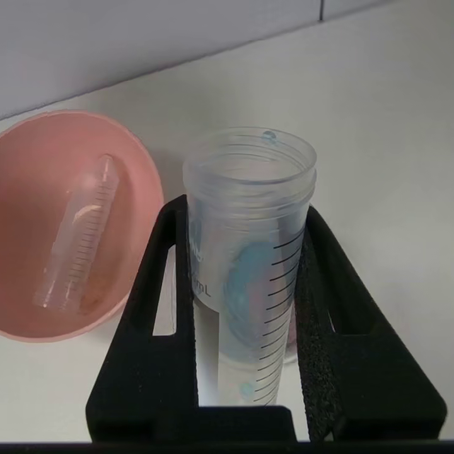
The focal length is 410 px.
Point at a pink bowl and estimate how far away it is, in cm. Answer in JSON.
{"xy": [19, 180], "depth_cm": 30.2}
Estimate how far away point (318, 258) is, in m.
0.103
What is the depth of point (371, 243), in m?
0.288
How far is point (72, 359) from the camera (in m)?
0.314
